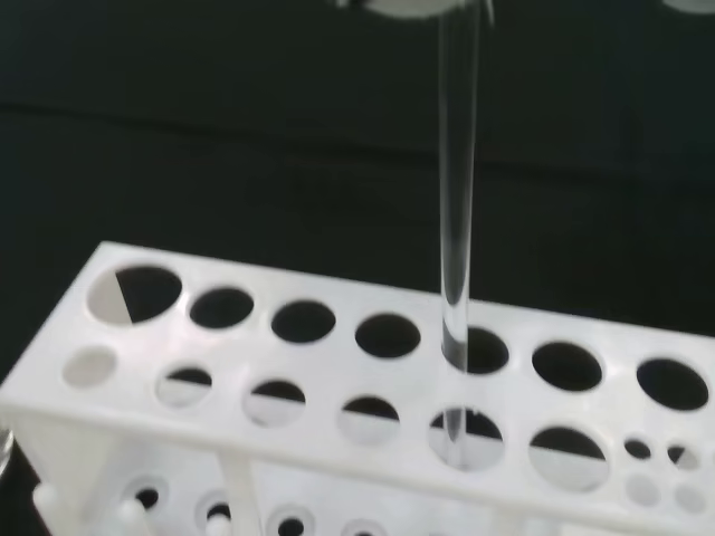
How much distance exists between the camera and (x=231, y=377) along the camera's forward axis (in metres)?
0.208

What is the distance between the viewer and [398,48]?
541mm

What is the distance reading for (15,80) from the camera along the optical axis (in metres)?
0.501

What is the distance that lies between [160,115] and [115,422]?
0.318 m

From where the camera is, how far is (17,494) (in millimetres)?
273

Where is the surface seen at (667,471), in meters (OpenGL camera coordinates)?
(0.084, -0.056, -0.188)

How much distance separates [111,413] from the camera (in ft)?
0.652

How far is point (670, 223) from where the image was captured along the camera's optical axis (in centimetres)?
39.2

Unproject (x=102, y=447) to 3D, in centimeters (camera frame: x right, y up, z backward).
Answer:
(-10.2, -7.0, -27.0)

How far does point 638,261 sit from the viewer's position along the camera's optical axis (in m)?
0.370

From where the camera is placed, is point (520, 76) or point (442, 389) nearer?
point (442, 389)

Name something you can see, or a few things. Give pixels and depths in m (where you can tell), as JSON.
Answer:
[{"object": "rack", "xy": [278, 380]}, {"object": "rod", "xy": [459, 200], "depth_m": 0.170}]

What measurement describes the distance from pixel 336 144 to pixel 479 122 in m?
0.100

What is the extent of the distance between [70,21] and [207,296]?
0.437m

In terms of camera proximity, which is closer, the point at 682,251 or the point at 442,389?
the point at 442,389

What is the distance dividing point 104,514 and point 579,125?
1.214 ft

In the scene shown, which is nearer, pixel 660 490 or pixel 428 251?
pixel 660 490

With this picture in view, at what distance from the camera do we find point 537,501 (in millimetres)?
180
